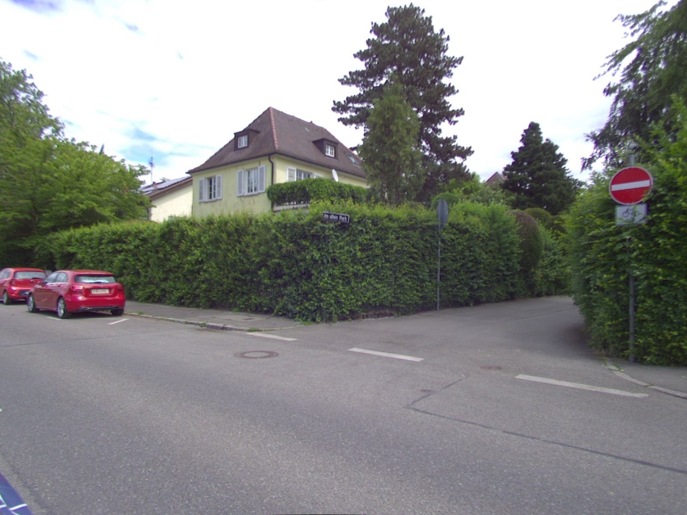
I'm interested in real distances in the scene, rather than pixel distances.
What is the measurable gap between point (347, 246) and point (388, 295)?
184cm

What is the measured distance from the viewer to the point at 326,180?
21.9 meters

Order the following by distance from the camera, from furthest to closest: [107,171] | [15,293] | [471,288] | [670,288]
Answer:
[107,171] → [15,293] → [471,288] → [670,288]

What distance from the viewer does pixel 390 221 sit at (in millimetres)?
12586

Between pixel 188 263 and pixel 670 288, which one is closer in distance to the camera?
pixel 670 288

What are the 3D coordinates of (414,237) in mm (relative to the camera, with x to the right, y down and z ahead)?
(2155, -571, 13102)

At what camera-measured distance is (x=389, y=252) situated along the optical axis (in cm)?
1236

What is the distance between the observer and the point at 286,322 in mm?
11174

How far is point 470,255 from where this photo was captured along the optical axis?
583 inches

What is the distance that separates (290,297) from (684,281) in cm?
847

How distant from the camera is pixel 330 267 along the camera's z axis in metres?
11.2

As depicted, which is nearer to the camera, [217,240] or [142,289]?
[217,240]

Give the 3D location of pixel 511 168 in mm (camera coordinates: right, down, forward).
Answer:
(15902, -8178, 41388)

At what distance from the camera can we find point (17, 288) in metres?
16.7

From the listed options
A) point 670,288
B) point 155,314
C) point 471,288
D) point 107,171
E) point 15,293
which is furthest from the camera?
point 107,171

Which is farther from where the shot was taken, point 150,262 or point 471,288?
point 150,262

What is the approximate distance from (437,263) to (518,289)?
489 cm

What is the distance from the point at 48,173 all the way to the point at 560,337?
29.0 metres

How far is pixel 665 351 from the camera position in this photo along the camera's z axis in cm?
673

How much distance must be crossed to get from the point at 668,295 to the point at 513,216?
33.7 ft

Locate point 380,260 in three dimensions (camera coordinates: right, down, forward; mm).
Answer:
(1037, 86, 12143)

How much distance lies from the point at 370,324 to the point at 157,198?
31936 mm

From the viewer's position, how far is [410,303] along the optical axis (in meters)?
12.8
